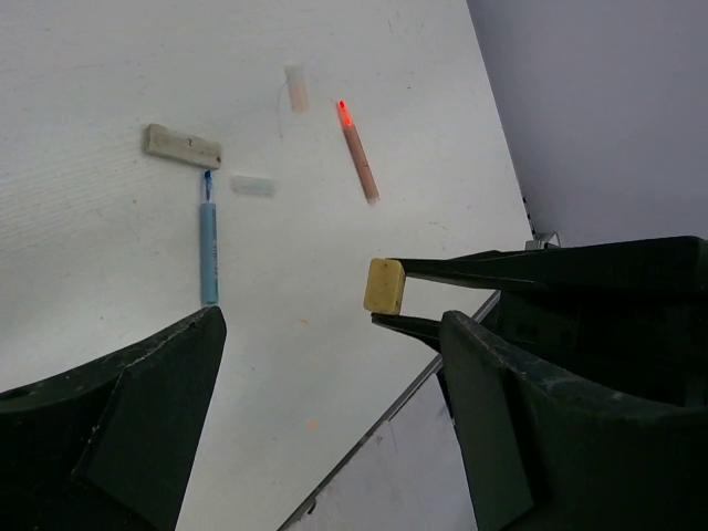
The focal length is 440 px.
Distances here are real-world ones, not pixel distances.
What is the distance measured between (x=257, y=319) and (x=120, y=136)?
0.558 feet

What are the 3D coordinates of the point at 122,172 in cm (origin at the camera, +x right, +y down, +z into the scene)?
(-15.4, -6.7, 29.7)

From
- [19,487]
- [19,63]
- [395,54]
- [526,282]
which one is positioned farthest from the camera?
[395,54]

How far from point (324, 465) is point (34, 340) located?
0.264 metres

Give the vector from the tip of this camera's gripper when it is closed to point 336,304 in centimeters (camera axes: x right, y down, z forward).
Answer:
(-0.3, 1.7, 27.4)

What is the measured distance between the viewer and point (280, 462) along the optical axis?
37.5cm

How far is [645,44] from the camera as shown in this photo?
0.544 m

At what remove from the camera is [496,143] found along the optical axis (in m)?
0.638

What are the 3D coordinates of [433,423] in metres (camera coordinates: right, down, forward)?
(0.104, 0.182, 0.514)

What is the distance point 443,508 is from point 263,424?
29.4 cm

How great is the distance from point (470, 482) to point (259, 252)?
28.5 cm

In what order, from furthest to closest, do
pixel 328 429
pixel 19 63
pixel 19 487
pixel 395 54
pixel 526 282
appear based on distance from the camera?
pixel 395 54 > pixel 328 429 > pixel 19 63 > pixel 526 282 > pixel 19 487

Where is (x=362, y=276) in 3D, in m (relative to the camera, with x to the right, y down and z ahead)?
(0.017, 0.007, 0.447)

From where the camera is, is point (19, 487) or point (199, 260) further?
point (199, 260)

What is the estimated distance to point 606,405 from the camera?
2.60 inches

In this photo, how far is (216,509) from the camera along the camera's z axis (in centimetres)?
33.5

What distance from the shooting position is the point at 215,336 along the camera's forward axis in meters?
0.142

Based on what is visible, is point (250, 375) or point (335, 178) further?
point (335, 178)

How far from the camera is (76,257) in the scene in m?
0.278

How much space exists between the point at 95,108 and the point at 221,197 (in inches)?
4.06

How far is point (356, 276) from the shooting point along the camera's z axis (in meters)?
0.442

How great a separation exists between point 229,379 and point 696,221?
2.156ft

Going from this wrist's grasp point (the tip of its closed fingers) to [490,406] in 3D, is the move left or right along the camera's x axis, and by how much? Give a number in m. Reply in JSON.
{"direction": "right", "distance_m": 0.037}

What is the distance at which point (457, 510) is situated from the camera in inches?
21.47

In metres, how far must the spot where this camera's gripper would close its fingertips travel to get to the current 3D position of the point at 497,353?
0.064

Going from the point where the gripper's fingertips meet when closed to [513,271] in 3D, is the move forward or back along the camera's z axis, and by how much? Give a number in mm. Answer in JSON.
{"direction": "forward", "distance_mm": 33}

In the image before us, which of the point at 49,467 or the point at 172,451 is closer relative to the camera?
the point at 49,467
